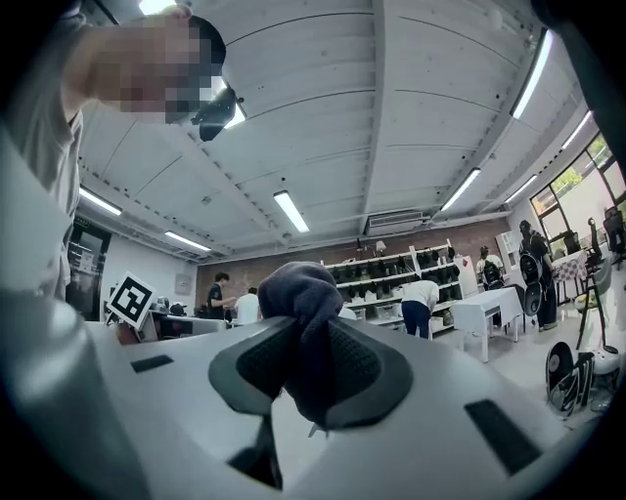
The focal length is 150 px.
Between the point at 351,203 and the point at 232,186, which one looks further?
the point at 351,203

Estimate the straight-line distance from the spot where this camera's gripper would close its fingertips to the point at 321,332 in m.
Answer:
0.02

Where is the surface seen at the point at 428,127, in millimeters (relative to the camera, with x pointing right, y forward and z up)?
(1457, 1291, 1510)

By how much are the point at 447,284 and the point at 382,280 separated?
154.3 centimetres

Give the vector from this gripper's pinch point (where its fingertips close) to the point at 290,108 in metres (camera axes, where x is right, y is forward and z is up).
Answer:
(-0.219, 1.038, 1.408)

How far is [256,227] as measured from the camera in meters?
3.30

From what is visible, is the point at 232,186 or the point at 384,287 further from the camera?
the point at 384,287

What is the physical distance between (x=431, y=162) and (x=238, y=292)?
17.517 feet

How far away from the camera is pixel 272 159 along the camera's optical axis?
172.3cm

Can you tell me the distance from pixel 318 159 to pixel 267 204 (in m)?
1.26

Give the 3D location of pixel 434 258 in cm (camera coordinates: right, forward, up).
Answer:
(266.0, 274.4, -26.9)

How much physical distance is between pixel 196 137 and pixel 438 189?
4161mm

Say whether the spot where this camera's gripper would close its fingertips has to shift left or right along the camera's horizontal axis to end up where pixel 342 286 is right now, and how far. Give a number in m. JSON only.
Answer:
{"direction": "right", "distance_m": 0.598}

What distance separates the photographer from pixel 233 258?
4296mm

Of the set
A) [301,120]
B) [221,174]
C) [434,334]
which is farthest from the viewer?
[434,334]

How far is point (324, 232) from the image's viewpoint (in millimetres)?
3954

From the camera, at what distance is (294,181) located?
7.044ft

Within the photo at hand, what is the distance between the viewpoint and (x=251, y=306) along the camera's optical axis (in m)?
2.45

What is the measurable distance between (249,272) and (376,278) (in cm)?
335.2

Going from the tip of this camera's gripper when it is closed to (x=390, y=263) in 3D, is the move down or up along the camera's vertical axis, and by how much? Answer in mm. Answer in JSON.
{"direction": "down", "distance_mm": 312}

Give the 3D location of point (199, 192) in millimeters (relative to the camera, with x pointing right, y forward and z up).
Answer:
(-1891, 2012, 879)

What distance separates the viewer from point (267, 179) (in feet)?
6.67

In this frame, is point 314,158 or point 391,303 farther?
point 391,303

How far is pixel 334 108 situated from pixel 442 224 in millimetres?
3883

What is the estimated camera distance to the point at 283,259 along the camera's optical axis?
4.02 meters

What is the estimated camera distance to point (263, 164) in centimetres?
177.7

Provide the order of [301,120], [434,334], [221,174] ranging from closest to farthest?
[301,120] < [221,174] < [434,334]
